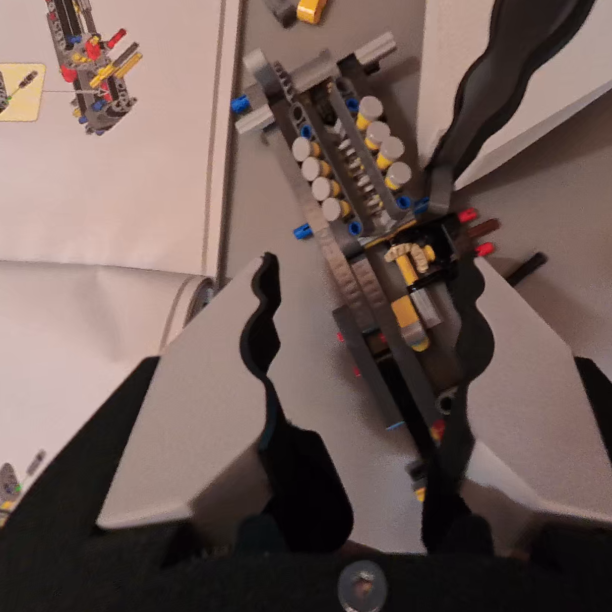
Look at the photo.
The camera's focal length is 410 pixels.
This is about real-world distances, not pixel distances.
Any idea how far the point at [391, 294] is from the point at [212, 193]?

approximately 9.1 cm

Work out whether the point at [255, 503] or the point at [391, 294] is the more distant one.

the point at [391, 294]

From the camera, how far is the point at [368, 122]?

approximately 14.5 cm

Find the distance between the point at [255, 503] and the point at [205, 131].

approximately 16.6 cm

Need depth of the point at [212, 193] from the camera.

approximately 18.8 cm

